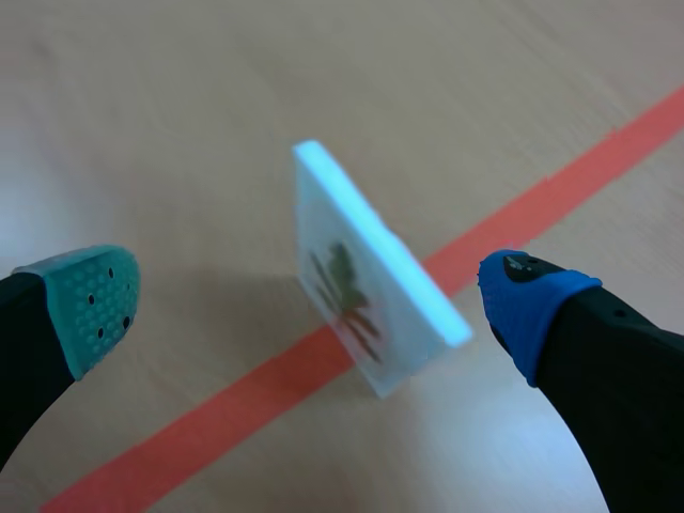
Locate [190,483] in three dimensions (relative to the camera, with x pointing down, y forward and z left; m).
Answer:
(0.083, 0.149, 0.057)

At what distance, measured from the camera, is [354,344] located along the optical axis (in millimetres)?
158

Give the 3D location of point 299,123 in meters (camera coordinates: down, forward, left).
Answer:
(-0.068, 0.217, 0.025)

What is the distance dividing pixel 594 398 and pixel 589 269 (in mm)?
137

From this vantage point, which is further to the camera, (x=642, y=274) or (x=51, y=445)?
(x=642, y=274)

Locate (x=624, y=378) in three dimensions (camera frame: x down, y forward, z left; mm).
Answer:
(20, 68, -45)

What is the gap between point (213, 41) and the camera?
23.8 cm

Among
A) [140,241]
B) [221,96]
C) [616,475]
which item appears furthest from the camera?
[221,96]

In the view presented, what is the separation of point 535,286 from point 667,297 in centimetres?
14.8

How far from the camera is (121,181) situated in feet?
0.648

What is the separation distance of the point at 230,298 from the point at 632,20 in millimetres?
302

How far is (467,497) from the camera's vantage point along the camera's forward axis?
0.502ft

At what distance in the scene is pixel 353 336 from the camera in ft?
0.495

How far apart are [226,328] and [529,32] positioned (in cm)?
24.9

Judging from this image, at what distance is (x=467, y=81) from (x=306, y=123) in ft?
0.316

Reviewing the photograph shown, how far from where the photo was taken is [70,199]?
192 mm

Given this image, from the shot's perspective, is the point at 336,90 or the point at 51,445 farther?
the point at 336,90

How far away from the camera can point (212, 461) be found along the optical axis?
15.2 centimetres

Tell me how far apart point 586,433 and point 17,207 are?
0.762 ft

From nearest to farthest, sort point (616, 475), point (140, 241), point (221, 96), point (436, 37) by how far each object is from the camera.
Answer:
point (616, 475)
point (140, 241)
point (221, 96)
point (436, 37)

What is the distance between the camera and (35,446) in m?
0.151

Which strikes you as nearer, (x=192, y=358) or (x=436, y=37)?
(x=192, y=358)

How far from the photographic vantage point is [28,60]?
225 mm
